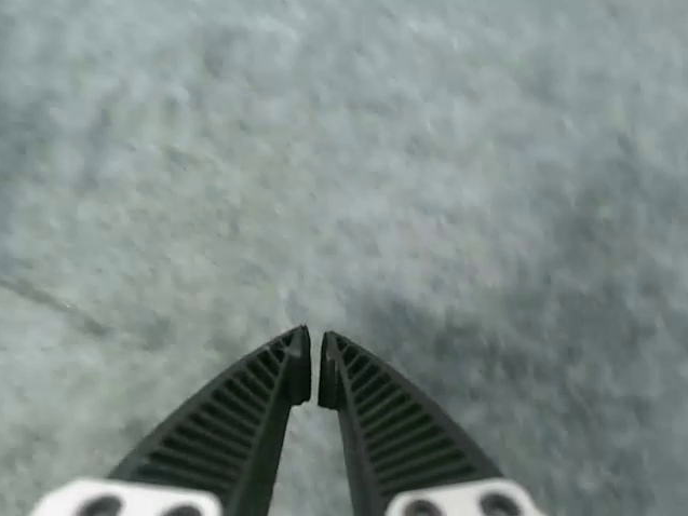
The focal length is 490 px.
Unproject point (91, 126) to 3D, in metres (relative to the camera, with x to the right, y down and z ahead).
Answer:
(-0.094, -0.049, 0.183)

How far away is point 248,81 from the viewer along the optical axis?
0.601 feet

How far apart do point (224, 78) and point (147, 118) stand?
0.032 meters

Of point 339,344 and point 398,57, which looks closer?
point 339,344

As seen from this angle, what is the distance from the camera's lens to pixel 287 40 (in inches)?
7.34

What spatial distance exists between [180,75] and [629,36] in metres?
0.167

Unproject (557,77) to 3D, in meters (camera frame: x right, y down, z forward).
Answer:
(0.077, -0.065, 0.175)

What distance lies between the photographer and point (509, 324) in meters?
0.153

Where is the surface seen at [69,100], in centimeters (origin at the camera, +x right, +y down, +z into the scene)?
(-10.4, -6.0, 18.7)

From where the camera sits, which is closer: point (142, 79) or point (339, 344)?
point (339, 344)

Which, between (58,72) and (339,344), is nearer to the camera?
(339,344)

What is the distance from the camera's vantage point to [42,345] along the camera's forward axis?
16.4 centimetres

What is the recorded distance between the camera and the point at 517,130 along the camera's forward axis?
0.559 ft

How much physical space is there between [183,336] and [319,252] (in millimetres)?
52

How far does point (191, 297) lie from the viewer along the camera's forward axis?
6.44 inches

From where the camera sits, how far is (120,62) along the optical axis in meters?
0.190

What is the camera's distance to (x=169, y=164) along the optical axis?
0.177 meters

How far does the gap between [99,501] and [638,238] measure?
0.162m

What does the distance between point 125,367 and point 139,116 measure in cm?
9.1

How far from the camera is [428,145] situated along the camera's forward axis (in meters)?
0.171
